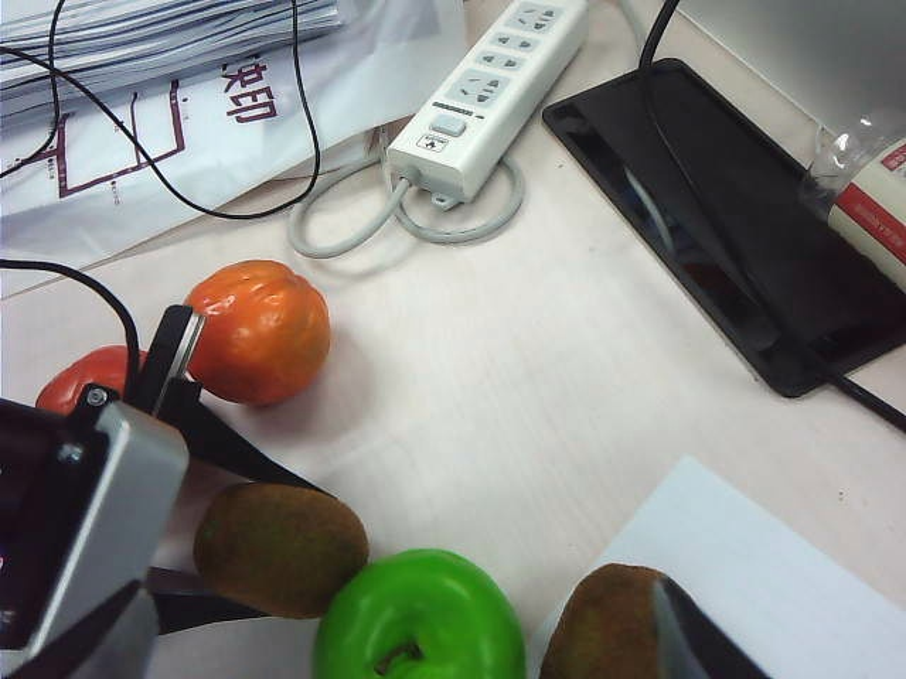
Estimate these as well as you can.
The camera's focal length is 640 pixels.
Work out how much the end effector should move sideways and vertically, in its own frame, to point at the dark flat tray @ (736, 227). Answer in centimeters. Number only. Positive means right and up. [+16.5, -6.2]
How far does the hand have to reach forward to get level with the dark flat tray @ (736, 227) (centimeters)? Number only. 29.9
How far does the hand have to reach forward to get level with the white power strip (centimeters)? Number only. 39.2
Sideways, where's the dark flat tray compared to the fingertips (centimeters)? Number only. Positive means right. +16.5
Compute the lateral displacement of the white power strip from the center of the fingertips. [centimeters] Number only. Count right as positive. +1.9
